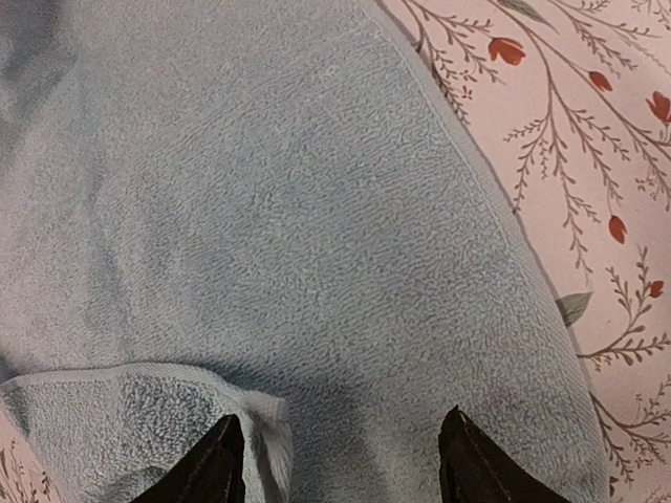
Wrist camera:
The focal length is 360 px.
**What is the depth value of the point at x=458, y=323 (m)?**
0.107 metres

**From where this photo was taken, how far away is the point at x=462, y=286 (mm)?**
109 millimetres

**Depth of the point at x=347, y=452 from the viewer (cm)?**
10.8 centimetres

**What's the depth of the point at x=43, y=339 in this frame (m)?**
0.144 metres

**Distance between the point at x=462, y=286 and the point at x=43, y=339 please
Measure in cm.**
20.5 centimetres

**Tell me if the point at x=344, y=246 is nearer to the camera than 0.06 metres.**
nope

